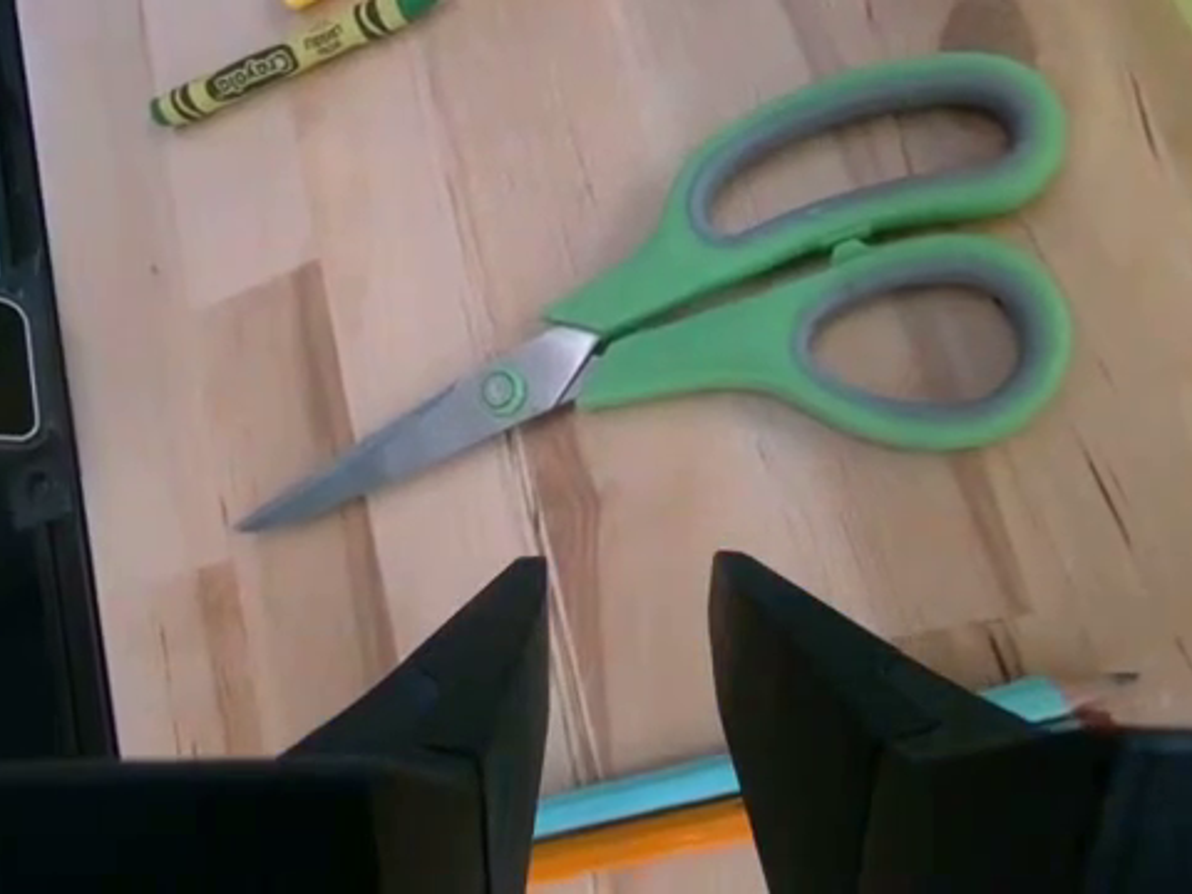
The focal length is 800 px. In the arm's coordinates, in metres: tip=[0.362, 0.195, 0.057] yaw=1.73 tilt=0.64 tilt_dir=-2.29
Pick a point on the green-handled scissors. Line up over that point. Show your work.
Green-handled scissors: at (785, 261)
Where the gripper would land: (727, 571)
Offset right in the picture ≈ 0.015 m
Offset up in the picture ≈ 0.061 m
Picture right, in the arm's axes = (cos(yaw), sin(yaw)) = (cos(1.73), sin(1.73)) = (-0.159, 0.987)
Picture up, in the arm's axes = (-sin(yaw), cos(yaw)) = (-0.987, -0.159)
Move = offset right · picture right + offset up · picture up = 0.015 · (-0.159, 0.987) + 0.061 · (-0.987, -0.159) = (-0.063, 0.005) m
Target = tip + move = (0.362, 0.195) + (-0.063, 0.005) = (0.299, 0.200) m
Distance to move = √((-0.063)² + 0.005²) = 0.063 m
Lined up before the move (within 0.02 m)? 0.063 ≥ 0.02, so no
